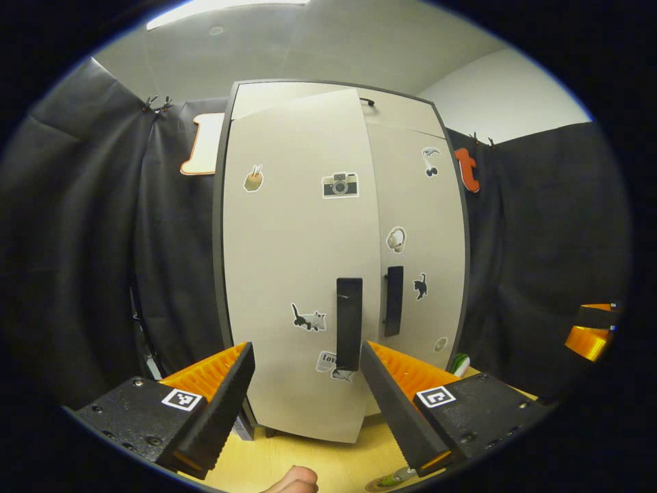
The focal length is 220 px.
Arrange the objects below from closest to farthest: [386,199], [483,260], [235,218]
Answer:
[235,218] → [386,199] → [483,260]

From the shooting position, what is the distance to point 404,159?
370 mm

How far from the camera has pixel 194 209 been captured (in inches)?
24.02

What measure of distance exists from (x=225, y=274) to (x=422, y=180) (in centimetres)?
39.6

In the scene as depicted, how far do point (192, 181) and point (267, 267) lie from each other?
54.8cm

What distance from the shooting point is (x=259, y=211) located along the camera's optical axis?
30.5cm

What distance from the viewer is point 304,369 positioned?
11.40 inches

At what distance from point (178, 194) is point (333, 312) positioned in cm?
66.3

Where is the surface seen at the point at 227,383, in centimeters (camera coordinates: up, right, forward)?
(-8.0, -4.9, 8.3)

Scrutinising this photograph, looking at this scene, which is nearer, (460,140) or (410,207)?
(410,207)

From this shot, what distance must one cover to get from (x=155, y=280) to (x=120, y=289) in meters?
0.141

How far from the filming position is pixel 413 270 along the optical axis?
13.87 inches

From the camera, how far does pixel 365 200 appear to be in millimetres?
272

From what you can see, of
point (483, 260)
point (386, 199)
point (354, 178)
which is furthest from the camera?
point (483, 260)

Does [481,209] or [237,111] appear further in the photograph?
[481,209]

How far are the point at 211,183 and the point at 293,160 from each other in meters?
0.475

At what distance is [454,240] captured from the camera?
38.3 centimetres

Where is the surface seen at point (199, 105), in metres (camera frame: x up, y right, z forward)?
(0.644, -0.487, 0.580)

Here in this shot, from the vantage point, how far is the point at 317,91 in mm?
367

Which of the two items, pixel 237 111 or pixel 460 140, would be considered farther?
pixel 460 140

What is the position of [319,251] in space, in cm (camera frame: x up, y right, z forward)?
(-0.8, -1.2, 28.6)

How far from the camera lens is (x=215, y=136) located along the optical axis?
1.975 feet

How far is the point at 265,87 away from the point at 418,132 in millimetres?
353
